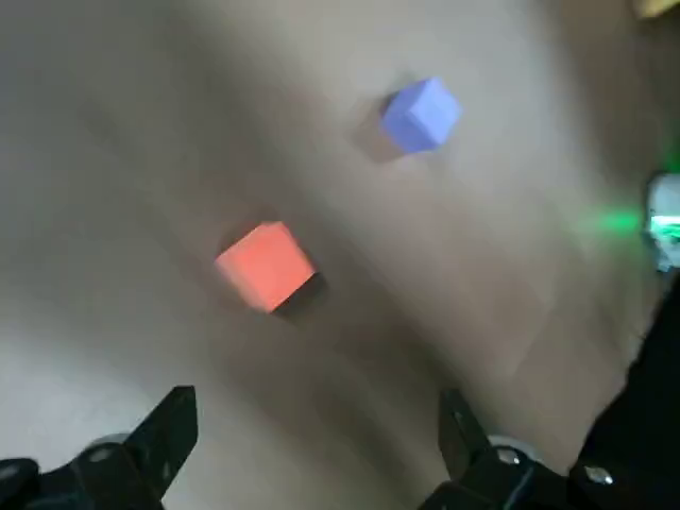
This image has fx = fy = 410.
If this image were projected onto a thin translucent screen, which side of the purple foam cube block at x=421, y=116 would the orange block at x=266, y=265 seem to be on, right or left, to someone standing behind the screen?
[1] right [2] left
1
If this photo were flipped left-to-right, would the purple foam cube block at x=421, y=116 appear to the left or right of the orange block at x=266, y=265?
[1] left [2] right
1
